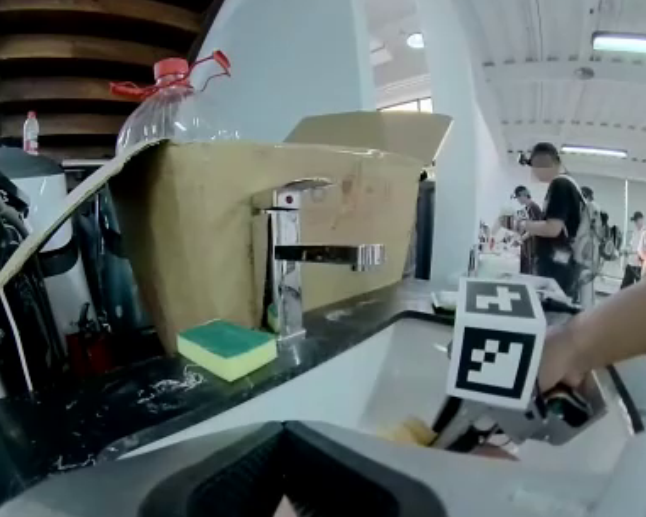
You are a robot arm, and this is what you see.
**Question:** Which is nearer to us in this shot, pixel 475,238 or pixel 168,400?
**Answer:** Pixel 168,400

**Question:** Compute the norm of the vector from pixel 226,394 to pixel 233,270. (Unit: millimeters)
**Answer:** 151mm

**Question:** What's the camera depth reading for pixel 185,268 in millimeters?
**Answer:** 274mm

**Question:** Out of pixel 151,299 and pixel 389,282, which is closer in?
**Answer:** Pixel 151,299

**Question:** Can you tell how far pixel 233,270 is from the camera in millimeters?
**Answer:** 289mm

